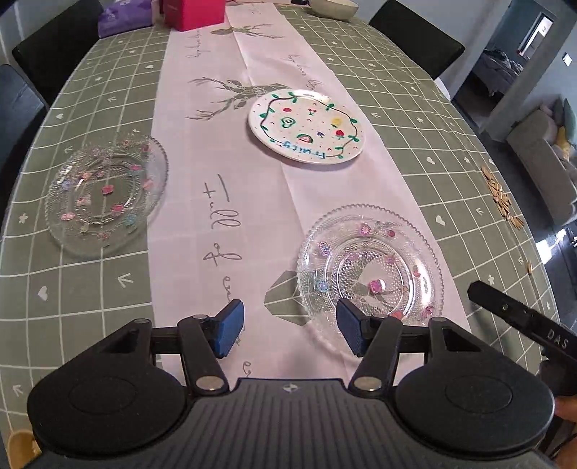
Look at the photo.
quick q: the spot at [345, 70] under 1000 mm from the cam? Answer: yes
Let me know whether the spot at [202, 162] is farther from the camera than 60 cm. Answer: no
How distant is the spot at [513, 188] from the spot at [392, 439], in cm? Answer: Approximately 242 cm.
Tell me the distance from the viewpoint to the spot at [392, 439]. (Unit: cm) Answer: 4 cm or so.
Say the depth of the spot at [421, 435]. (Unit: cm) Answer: About 4 cm.
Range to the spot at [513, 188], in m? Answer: Roughly 1.59 m from the viewpoint.
